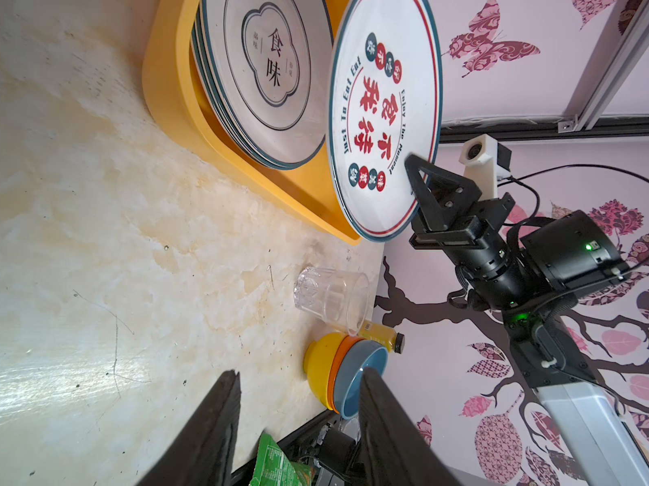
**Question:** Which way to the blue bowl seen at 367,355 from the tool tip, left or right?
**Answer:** right

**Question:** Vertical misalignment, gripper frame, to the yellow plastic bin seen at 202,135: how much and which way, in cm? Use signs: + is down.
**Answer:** -6.3

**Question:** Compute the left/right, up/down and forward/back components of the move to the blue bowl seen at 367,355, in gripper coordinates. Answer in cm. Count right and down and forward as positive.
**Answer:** +10.7, +24.1, +21.6

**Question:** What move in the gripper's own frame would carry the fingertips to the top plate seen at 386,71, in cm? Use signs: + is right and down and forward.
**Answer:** +8.2, -9.8, +20.9

